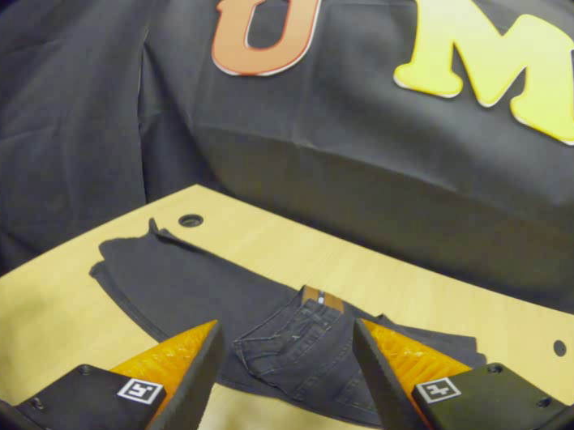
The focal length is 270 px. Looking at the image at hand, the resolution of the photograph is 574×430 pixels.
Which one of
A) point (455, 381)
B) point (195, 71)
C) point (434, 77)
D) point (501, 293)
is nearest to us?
point (455, 381)

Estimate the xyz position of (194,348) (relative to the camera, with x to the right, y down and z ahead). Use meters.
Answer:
(-0.046, 0.075, 0.108)

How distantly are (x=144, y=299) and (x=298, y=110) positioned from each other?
474mm

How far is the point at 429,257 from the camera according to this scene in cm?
46.7

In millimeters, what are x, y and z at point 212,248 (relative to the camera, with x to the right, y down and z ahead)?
(-142, 72, 480)

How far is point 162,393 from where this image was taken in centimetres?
6.3

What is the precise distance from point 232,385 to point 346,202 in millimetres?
423

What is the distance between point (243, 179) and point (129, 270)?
0.368 meters

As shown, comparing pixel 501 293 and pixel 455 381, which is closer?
pixel 455 381

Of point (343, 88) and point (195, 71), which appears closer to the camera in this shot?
point (343, 88)

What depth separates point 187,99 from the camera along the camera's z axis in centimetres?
60.6

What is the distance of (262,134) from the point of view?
1.795 ft

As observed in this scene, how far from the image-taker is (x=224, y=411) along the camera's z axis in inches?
7.70

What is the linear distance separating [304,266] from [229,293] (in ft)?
0.518

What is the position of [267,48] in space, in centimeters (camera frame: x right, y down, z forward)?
(-4.4, -41.1, 45.7)

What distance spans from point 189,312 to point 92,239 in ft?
1.098

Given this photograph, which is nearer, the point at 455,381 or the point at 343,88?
the point at 455,381

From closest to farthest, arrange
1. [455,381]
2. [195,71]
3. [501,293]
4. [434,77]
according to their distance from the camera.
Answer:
[455,381], [434,77], [501,293], [195,71]

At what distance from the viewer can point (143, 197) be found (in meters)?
0.751

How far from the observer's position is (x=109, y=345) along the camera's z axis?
23.9cm

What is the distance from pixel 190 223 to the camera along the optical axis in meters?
0.552

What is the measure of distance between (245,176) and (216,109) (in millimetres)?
209

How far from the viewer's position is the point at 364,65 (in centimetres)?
38.8
